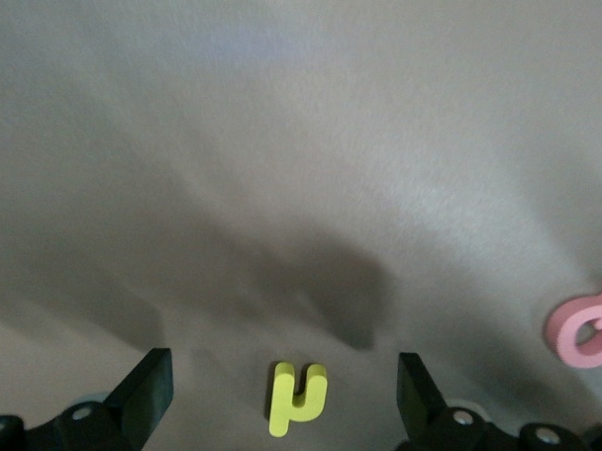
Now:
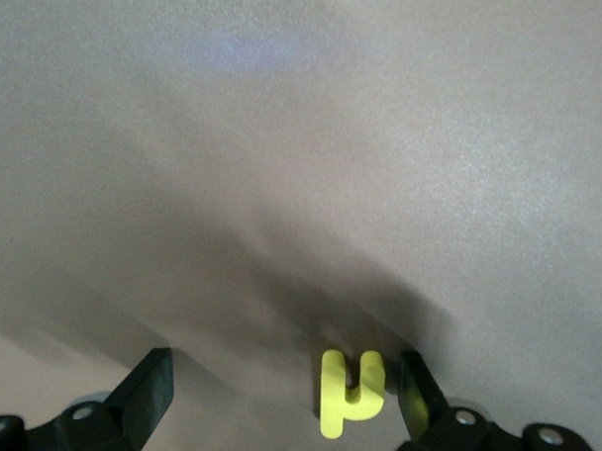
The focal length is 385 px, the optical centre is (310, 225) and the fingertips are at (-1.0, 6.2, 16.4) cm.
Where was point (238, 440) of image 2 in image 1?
[196, 435]
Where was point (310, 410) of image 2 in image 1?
[262, 411]
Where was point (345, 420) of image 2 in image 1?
[290, 421]
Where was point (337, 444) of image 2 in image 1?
[281, 441]
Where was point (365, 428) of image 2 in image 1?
[306, 429]
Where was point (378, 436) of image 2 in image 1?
[316, 436]
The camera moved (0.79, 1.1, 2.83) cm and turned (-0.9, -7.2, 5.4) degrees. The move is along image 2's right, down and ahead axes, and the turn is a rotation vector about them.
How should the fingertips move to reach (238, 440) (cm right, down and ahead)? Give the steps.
In image 1: (196, 435)
Lens distortion: small
Without the rotation = (196, 435) rotated by (0.9, 7.2, -5.4) degrees = (267, 429)
Parallax in x = 267 - 238 = 29 px
Pixels from centre = 267 - 310 = -43 px
Depth = (focal length * move right - pixels from centre * move ahead) / parallax = (385 * 0.79 - (-43) * 2.83) / 29 = (304.15 - (-121.69)) / 29 = 425.84 / 29 = 14.7 cm
Right of the camera = (x - centre x) * depth / focal length = (238 - 310) * 14.7 / 385 = -2.7 cm
Down from the camera = (y - centre y) * depth / focal length = (440 - 225) * 14.7 / 385 = 8.2 cm
From the fingertips = (right, down, depth) - fingertips = (-2.7, 8.2, 14.7) - (-1.0, 6.2, 16.4) = (-1.7, 2.0, -1.7) cm
Between the fingers? no
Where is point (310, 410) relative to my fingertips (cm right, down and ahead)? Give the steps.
In image 1: (262, 411)
Lens distortion: small
Without the rotation = (262, 411) rotated by (0.9, 7.2, -5.4) degrees = (328, 404)
Parallax in x = 328 - 310 = 18 px
Pixels from centre = 328 - 310 = 18 px
Depth = (focal length * move right - pixels from centre * move ahead) / parallax = (385 * 0.79 - 18 * 2.83) / 18 = (304.15 - 50.94) / 18 = 253.21 / 18 = 14.1 cm
Right of the camera = (x - centre x) * depth / focal length = (310 - 310) * 14.1 / 385 = 0.0 cm
Down from the camera = (y - centre y) * depth / focal length = (410 - 225) * 14.1 / 385 = 6.8 cm
From the fingertips = (right, down, depth) - fingertips = (0.0, 6.8, 14.1) - (-1.0, 6.2, 16.4) = (1.0, 0.6, -2.3) cm
Between the fingers? yes
